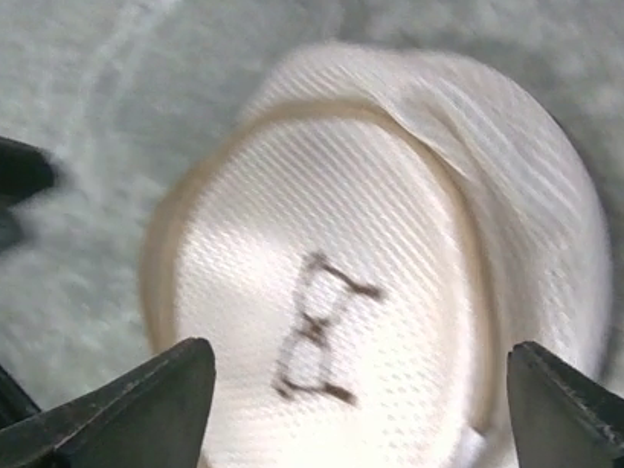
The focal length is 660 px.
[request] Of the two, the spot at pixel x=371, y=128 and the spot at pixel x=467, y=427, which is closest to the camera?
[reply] The spot at pixel x=467, y=427 is the nearer one.
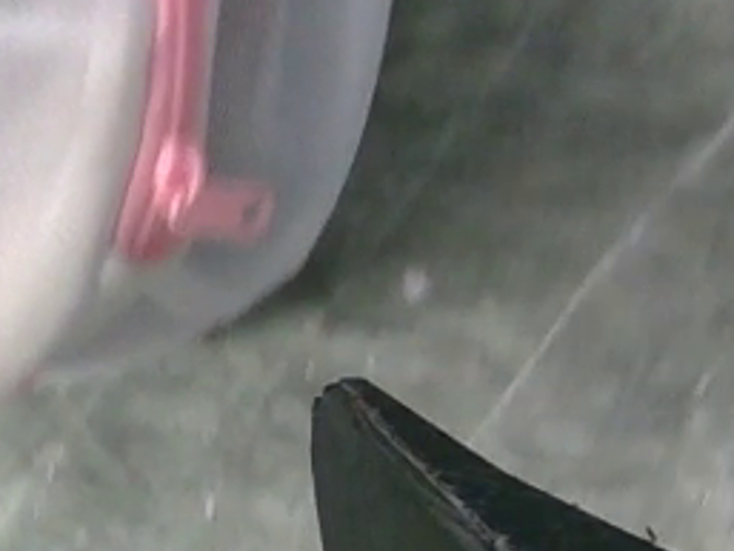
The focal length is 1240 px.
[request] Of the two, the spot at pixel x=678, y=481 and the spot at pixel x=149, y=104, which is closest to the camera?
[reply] The spot at pixel x=149, y=104 is the nearer one.
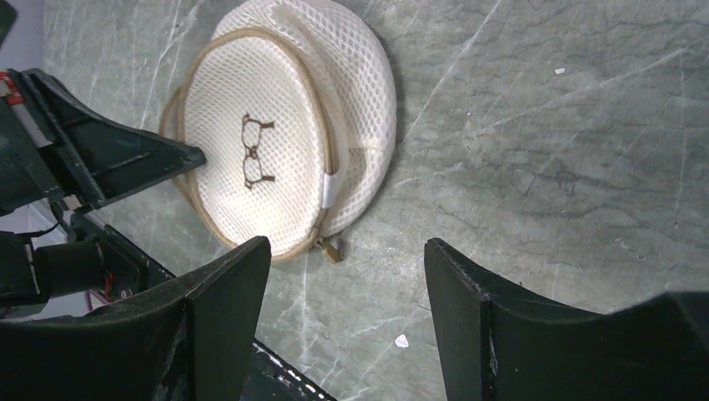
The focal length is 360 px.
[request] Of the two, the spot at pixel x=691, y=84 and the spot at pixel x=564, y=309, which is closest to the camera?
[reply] The spot at pixel x=564, y=309 is the nearer one.
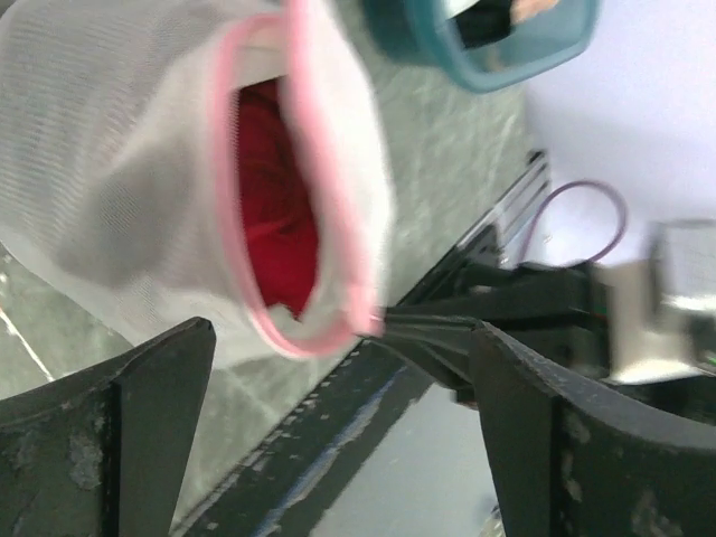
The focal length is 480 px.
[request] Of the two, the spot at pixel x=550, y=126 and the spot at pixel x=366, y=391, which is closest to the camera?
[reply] The spot at pixel x=366, y=391 is the nearer one.
